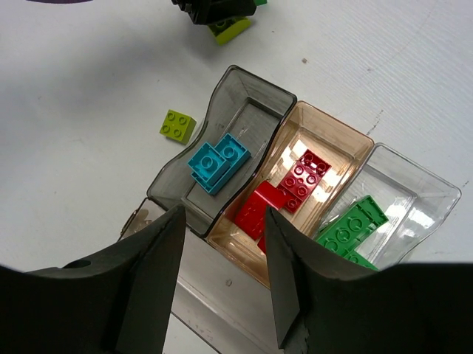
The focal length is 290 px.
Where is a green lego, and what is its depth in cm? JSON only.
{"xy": [178, 127], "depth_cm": 34.4}
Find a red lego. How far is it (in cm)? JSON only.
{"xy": [250, 217], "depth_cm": 30.0}
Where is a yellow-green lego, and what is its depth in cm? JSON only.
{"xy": [227, 29], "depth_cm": 34.3}
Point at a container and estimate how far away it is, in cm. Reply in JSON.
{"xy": [416, 199], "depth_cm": 29.6}
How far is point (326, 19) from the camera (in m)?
0.340
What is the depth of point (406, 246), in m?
0.294
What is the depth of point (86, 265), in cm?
7.3
